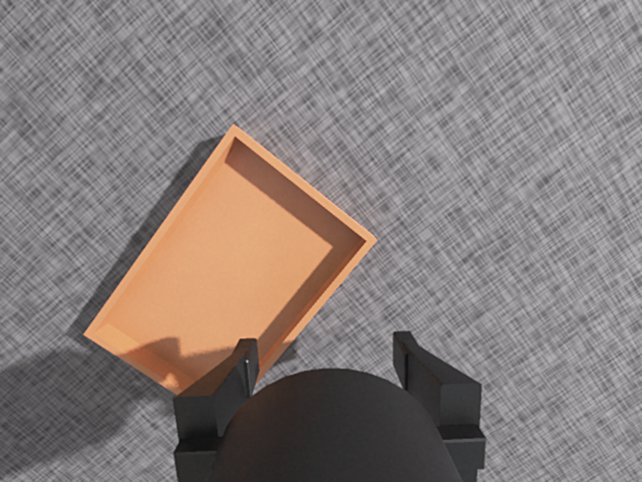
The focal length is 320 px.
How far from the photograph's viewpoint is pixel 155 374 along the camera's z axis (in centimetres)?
17.2

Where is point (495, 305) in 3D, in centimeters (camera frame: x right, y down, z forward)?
(10.0, 3.7, 18.4)

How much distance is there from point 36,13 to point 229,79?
0.093 m

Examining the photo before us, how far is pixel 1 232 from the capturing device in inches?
6.73

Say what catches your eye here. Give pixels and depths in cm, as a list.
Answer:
- tray [230, 268]: 17.4 cm

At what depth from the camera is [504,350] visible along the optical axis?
0.190m

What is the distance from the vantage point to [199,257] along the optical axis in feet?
0.566

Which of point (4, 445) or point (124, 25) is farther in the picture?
point (4, 445)

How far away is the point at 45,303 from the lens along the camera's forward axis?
17.9cm

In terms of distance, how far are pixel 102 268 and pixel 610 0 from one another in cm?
29.1

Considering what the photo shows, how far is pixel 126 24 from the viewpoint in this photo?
153 millimetres

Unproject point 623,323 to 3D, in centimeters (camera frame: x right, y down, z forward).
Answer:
(17.7, 4.8, 18.8)

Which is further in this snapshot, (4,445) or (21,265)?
(4,445)

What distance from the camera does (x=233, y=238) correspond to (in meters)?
0.171

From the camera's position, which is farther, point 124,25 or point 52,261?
point 52,261

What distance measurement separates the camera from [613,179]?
172mm

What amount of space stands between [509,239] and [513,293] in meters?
0.032

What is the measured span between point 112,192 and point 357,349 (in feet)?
0.522
